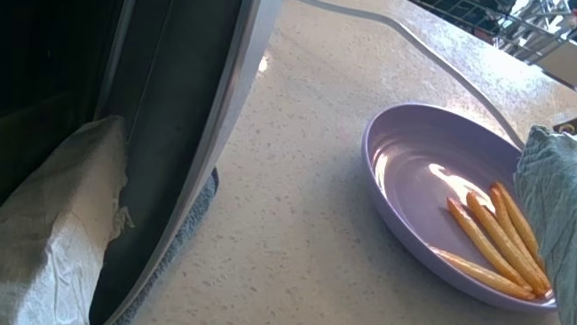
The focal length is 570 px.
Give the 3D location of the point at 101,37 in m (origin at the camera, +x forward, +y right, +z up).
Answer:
(0.125, -0.041, 0.027)

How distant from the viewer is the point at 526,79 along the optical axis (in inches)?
27.97

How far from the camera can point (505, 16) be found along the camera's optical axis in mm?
1150

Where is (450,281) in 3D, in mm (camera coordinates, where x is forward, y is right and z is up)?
(360, 100, -74)

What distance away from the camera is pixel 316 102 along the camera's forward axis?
46.4cm

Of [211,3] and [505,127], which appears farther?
[505,127]

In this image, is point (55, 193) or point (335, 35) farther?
point (335, 35)

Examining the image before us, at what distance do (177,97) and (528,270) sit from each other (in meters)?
0.350

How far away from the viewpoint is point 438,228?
41.3 cm

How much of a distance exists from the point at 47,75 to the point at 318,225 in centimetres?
25.4

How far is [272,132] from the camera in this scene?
0.412m

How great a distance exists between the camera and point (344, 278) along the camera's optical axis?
0.340 metres

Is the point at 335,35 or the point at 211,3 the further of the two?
the point at 335,35

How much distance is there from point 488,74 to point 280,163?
38.0 centimetres

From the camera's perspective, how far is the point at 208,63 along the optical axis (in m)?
0.126

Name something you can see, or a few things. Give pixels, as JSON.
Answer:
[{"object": "curved silver handle", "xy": [256, 27]}]

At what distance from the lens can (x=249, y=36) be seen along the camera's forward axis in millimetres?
119

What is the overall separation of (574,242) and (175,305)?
212 millimetres
